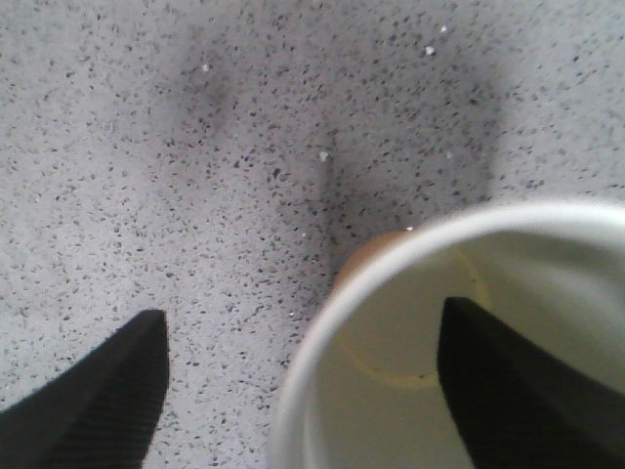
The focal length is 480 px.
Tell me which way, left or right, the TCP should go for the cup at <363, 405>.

Right

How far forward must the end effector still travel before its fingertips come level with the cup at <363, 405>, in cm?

5.3 centimeters

